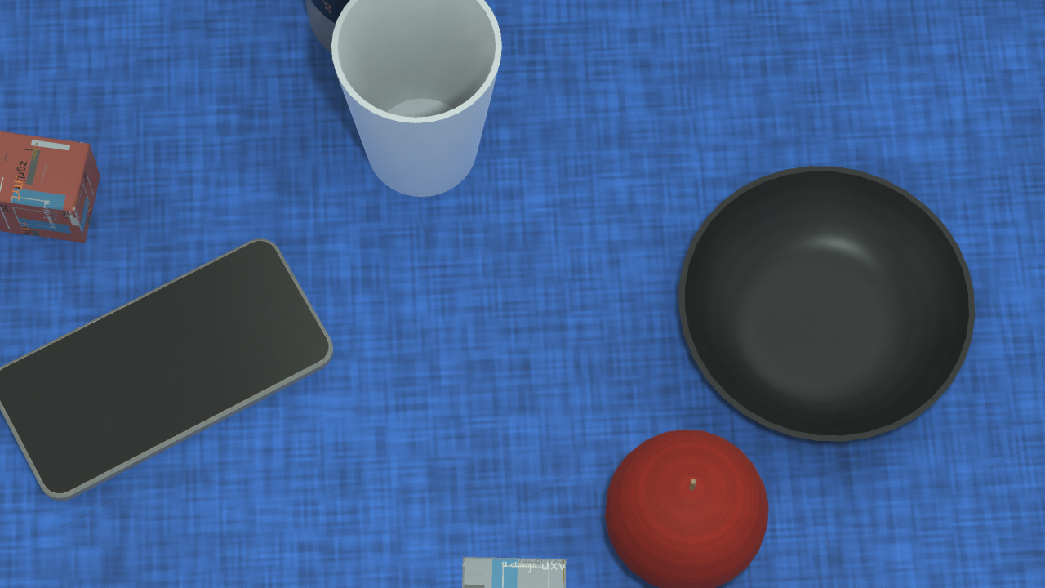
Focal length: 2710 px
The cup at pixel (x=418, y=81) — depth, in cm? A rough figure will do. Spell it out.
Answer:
One hundred forty centimetres
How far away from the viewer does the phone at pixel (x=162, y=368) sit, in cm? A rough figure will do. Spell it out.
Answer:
One hundred thirty-six centimetres
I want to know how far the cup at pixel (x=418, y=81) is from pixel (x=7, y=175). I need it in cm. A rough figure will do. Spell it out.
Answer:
Twenty-two centimetres
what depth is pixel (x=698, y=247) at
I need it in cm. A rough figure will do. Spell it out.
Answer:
One hundred thirty-six centimetres
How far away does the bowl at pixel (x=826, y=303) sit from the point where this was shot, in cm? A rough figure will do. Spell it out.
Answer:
One hundred thirty-eight centimetres
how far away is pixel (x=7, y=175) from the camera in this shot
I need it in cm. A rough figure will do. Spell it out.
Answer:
One hundred thirty-six centimetres
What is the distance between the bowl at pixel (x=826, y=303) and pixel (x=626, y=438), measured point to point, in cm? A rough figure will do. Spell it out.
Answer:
Thirteen centimetres
